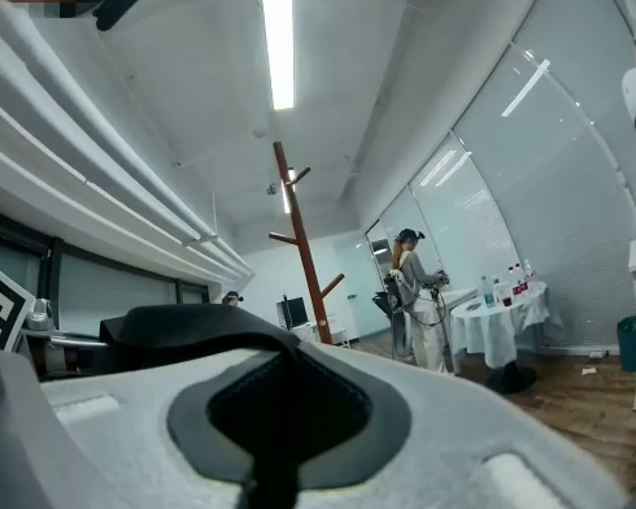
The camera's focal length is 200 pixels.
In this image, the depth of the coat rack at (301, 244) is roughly 59.9 cm.
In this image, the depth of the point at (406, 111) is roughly 234.7 cm.
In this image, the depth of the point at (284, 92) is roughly 142.4 cm.
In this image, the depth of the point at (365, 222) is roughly 464.9 cm.
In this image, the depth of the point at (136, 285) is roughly 161.7 cm.
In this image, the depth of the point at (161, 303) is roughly 198.0 cm.
